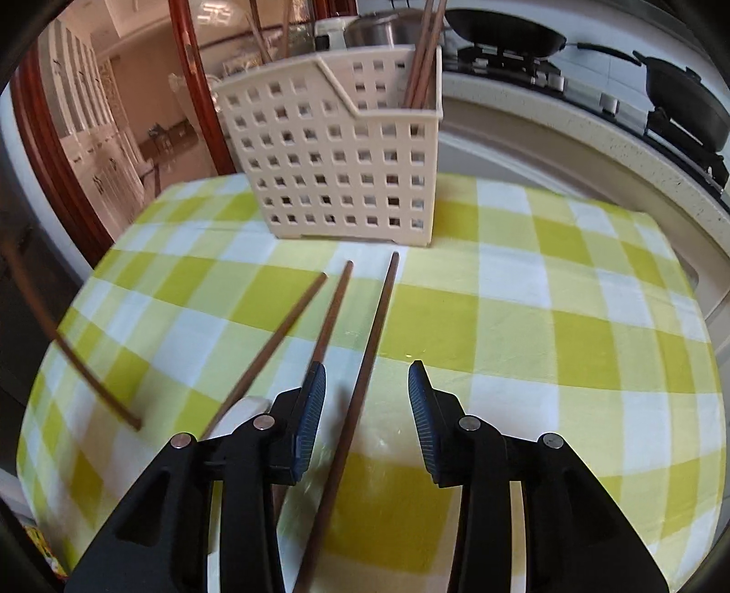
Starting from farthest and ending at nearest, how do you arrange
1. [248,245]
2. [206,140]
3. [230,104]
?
1. [206,140]
2. [248,245]
3. [230,104]

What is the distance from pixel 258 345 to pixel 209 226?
19.2cm

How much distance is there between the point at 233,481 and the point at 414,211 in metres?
0.19

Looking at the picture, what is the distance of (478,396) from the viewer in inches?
5.60

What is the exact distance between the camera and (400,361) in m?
0.16

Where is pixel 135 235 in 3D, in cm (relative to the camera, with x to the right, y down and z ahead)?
(-35.5, -10.2, 31.5)

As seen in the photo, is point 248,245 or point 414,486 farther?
point 248,245

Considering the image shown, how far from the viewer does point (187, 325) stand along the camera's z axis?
19.4 cm

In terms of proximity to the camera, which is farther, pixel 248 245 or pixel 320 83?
pixel 248 245

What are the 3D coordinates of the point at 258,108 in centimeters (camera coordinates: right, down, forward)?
(-7.1, -12.7, 14.2)

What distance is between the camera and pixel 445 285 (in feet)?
0.63

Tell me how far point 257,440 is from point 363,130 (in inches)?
6.53

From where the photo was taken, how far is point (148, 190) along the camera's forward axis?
2.52 metres

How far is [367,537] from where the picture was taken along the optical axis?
102 millimetres

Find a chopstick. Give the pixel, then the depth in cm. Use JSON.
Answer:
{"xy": [365, 365], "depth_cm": 16.2}

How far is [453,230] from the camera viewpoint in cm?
22.8

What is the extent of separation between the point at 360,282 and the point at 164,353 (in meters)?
0.17

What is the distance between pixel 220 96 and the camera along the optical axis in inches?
5.27
